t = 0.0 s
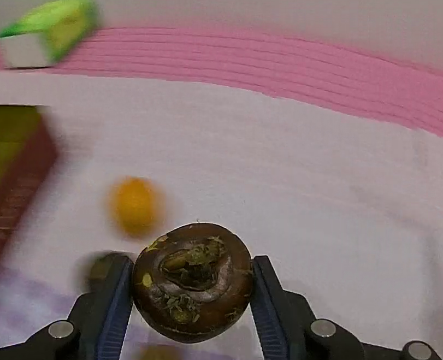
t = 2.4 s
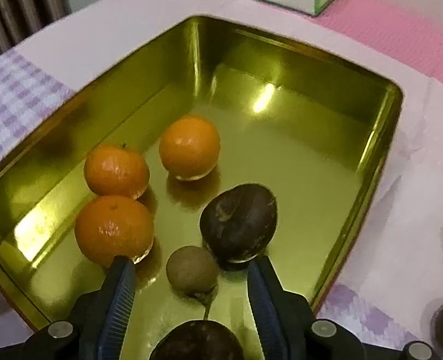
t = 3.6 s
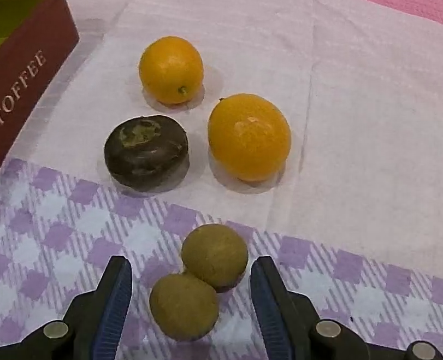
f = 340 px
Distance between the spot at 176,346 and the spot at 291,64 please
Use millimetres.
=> 171 mm
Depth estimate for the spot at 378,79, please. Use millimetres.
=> 194 mm
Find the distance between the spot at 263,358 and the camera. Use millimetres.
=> 115 mm
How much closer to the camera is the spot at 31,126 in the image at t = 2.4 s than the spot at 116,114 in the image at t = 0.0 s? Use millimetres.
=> 69 mm
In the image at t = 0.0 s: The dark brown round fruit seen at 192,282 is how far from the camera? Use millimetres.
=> 101 mm
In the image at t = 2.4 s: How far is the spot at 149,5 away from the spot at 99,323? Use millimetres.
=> 391 mm
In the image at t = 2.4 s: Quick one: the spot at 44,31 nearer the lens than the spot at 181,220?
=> no
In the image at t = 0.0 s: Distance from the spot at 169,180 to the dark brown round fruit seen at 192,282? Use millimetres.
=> 157 mm
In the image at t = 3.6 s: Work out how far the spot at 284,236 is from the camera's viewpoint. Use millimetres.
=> 141 mm
